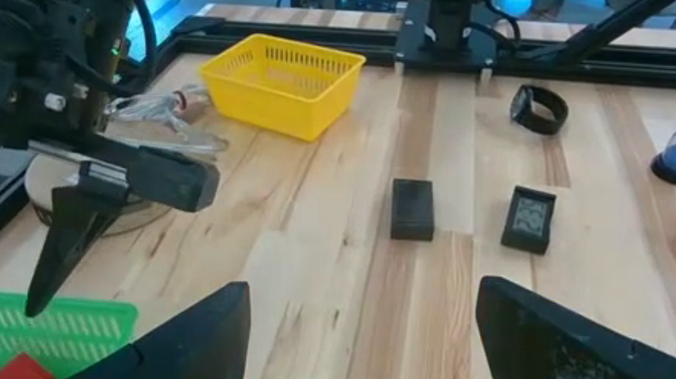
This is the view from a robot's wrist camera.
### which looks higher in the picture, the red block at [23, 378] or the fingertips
The fingertips.

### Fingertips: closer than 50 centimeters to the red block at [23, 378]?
Yep.

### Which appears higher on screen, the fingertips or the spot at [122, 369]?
The fingertips.

